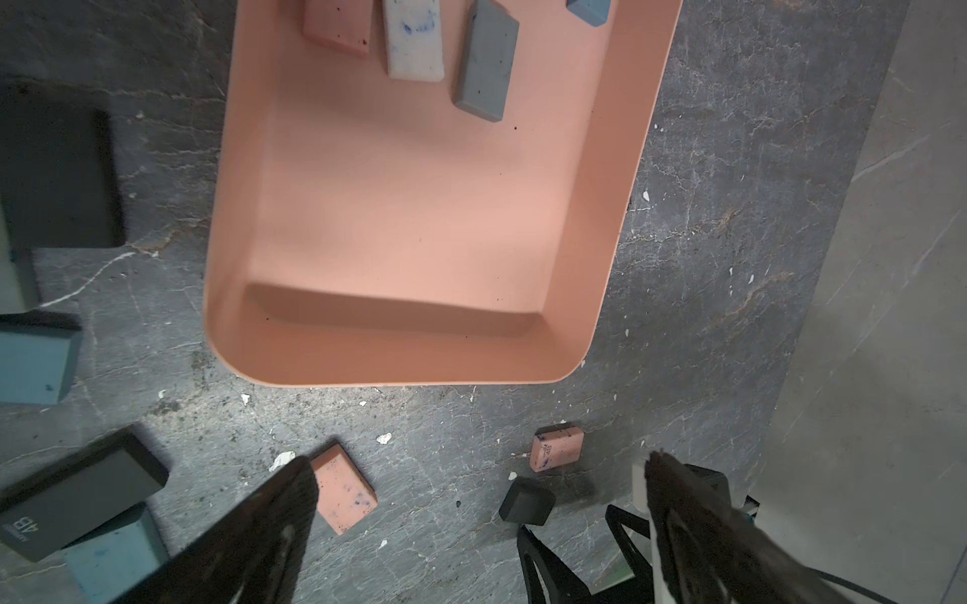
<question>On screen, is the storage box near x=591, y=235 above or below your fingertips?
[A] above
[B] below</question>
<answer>A</answer>
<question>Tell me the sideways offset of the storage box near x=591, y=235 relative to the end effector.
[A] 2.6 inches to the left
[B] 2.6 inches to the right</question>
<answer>B</answer>
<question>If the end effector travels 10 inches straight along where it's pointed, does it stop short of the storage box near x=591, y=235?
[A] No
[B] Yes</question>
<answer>A</answer>
